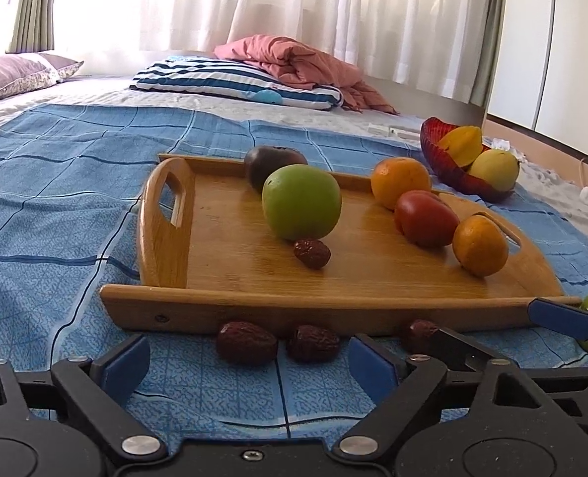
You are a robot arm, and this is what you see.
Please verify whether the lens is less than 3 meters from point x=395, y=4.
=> Yes.
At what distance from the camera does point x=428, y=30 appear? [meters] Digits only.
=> 1.597
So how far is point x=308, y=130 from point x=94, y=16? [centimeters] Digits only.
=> 137.3
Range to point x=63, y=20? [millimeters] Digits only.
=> 1250
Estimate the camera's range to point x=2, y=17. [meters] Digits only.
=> 0.999
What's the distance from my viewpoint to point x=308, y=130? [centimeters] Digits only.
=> 68.7
